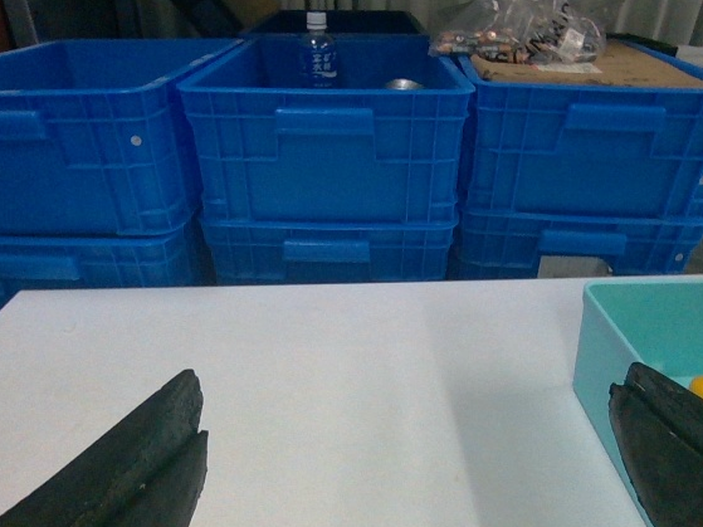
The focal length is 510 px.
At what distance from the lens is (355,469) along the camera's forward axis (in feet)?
1.236

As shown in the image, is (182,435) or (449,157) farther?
(449,157)

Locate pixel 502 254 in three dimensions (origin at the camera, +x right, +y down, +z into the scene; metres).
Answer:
(0.200, -0.012, 0.671)

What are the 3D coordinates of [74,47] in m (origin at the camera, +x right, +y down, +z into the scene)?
(-0.440, -0.345, 0.819)

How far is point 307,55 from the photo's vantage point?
0.823 meters

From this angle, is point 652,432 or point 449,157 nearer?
point 652,432

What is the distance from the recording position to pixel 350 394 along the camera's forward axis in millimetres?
444

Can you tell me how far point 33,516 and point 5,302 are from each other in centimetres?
68.0

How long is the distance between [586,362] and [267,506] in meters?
0.270

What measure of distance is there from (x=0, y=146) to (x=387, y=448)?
48.9cm

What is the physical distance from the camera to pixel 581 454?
1.255ft

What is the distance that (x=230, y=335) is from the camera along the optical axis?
51.7 centimetres

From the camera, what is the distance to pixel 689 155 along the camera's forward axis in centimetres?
58.4

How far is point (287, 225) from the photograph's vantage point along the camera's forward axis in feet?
2.017

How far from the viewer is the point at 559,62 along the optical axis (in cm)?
73.6

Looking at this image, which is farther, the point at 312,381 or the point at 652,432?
the point at 312,381

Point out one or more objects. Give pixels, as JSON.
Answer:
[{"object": "blue box", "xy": [660, 326]}]

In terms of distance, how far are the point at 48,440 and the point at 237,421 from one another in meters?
0.146
